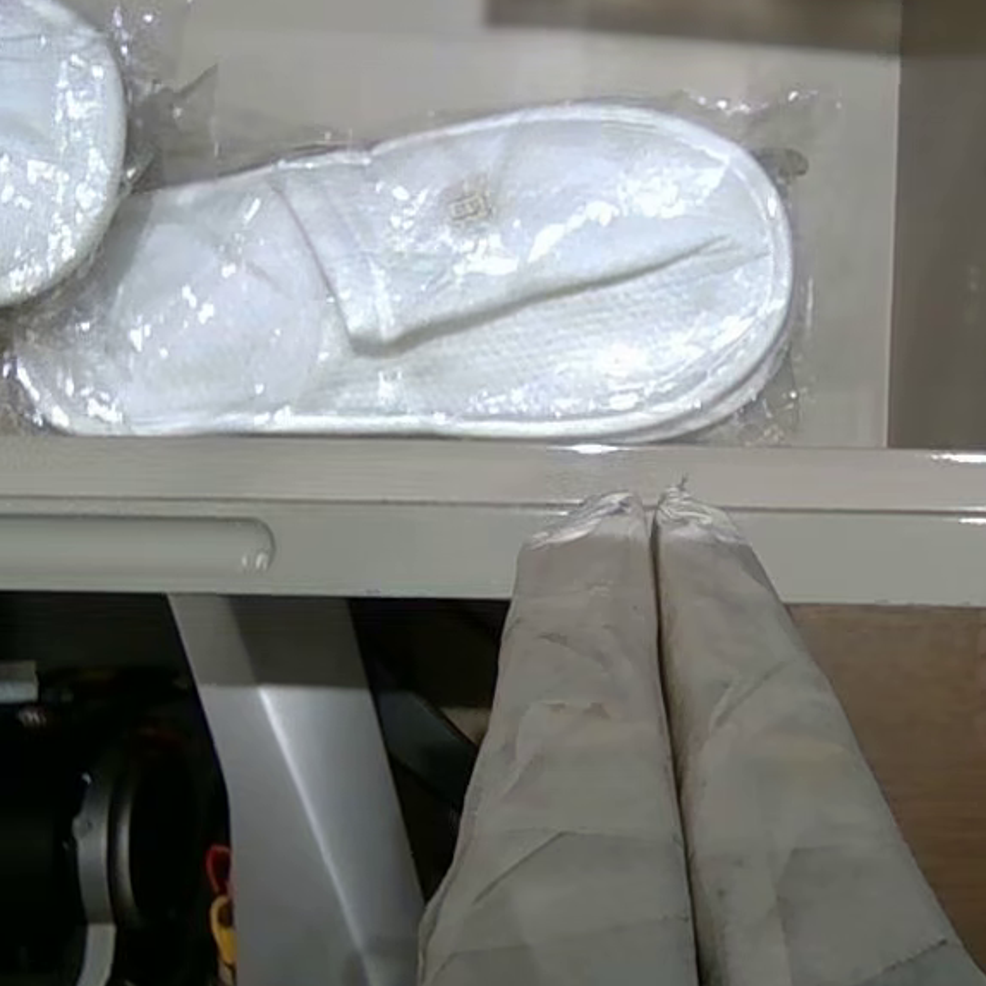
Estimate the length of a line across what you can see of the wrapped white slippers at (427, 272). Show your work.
Real size ≈ 23.7 cm
Edge pixels: (83, 272), (792, 272)
Apparent size = 792 - 83 = 709 px
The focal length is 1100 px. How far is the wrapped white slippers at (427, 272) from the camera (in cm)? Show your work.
Depth = focal length · real size / apparent size = 1100 · 23.7 / 709 = 36.8 cm
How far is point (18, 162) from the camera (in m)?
0.354
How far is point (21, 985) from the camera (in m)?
0.599
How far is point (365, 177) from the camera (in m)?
0.365
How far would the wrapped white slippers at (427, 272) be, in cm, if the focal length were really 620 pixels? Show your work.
Depth = focal length · real size / apparent size = 620 · 23.7 / 709 = 20.7 cm
